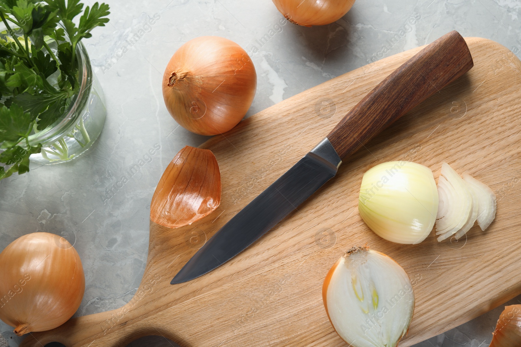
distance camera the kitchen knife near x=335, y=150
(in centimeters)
35.6 cm

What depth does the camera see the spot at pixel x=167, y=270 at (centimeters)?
36.0 cm

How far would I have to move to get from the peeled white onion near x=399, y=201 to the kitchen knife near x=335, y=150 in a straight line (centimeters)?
5.7 cm

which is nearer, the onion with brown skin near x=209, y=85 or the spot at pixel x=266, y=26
the onion with brown skin near x=209, y=85

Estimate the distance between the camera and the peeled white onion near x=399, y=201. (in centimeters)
33.4 cm

